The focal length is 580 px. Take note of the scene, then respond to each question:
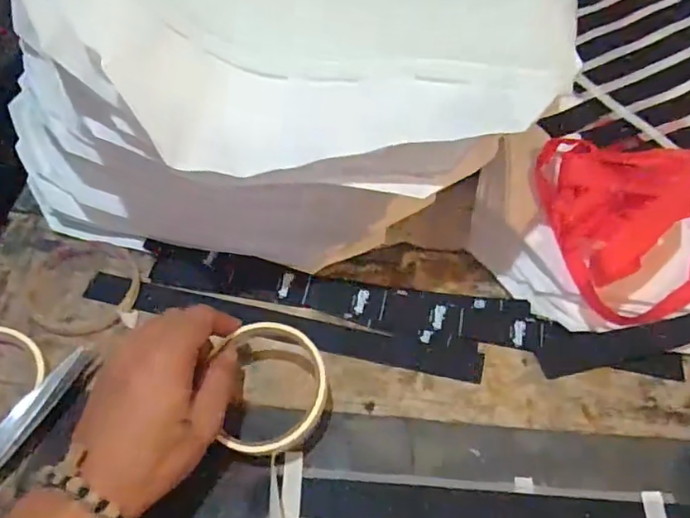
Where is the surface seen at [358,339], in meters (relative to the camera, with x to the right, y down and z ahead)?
(0.011, 0.062, 0.445)

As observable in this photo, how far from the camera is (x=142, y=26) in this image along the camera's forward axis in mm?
370

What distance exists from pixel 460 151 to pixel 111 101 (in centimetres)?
22.9

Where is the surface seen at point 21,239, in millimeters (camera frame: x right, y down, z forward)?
(-264, -16, 471)

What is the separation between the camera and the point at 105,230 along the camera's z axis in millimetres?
474

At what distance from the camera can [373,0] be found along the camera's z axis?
424 millimetres

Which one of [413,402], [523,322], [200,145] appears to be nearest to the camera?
[200,145]

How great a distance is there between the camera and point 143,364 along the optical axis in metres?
0.33

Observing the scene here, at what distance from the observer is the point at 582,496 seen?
0.38 meters

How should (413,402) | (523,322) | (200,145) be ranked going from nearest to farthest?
(200,145), (413,402), (523,322)

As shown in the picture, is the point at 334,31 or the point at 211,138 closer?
the point at 211,138

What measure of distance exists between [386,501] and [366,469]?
0.079 feet

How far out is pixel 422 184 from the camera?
38.4cm

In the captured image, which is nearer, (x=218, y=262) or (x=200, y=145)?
(x=200, y=145)

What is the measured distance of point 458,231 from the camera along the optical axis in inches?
19.84

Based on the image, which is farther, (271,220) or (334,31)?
(271,220)

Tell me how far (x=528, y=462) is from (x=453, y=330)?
4.28 inches

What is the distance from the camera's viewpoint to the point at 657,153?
45.0 cm

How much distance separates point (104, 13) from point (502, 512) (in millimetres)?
407

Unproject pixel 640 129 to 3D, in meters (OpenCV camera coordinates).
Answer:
(0.272, -0.119, 0.530)

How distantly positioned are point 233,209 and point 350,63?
0.493 feet

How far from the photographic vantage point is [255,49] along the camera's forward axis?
0.40 meters

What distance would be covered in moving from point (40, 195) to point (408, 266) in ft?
1.05
